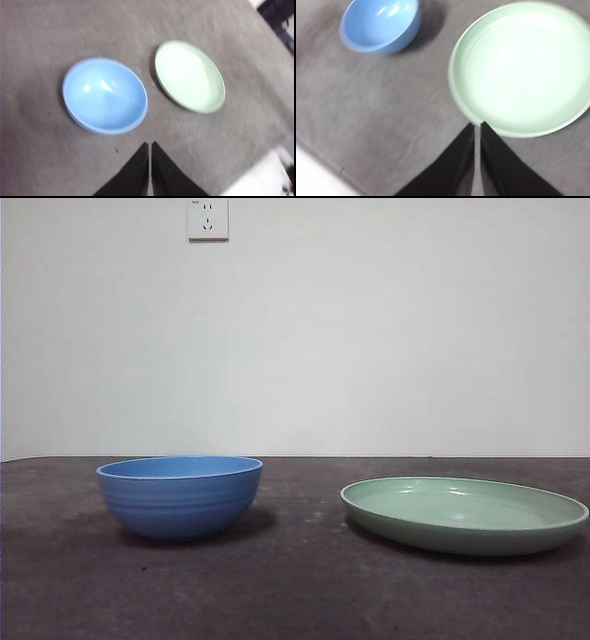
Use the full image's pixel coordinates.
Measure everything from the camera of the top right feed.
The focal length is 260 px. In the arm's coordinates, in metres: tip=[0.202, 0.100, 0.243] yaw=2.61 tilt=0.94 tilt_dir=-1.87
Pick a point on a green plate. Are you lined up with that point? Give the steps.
Green plate: pixel (527, 67)
Spot straight below the gripper: (533, 187)
Error right in the picture ≈ 0.009 m (measured parallel to the ground, though from here the point appears left of the landing spot)
Error up in the picture ≈ 0.152 m
Picture right, in the arm's axes = (cos(yaw), sin(yaw)) = (cos(2.61), sin(2.61)) = (-0.862, 0.507)
Picture up, in the arm's axes = (-sin(yaw), cos(yaw)) = (-0.507, -0.862)
Move = error right · picture right + error up · picture up = 0.009 · (-0.862, 0.507) + 0.152 · (-0.507, -0.862) = (-0.085, -0.126) m
Target = tip + move = (0.202, 0.100) + (-0.085, -0.126) = (0.117, -0.026) m
Length of the move = √((-0.085)² + (-0.126)²) = 0.152 m
Lined up (within 0.02 m)? 0.152 ≥ 0.02, so no
